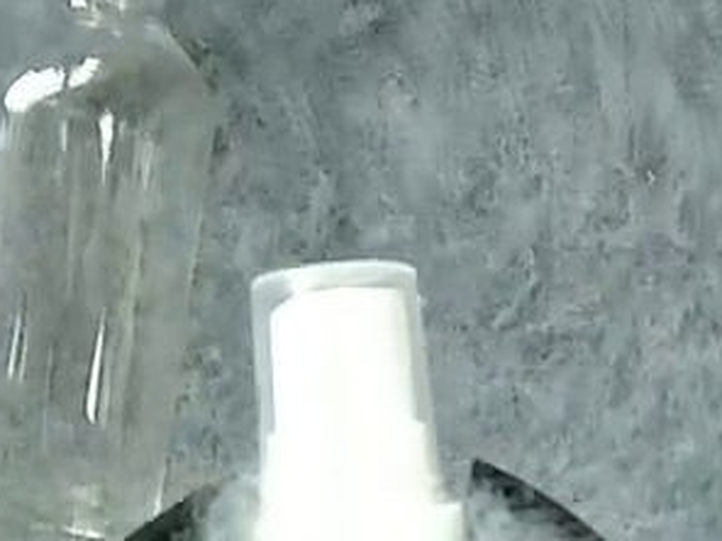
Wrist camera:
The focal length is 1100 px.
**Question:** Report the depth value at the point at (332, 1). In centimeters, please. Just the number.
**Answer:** 19.6

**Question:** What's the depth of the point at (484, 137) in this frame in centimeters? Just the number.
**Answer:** 19.5

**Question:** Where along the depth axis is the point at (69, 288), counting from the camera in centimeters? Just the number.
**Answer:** 20.6

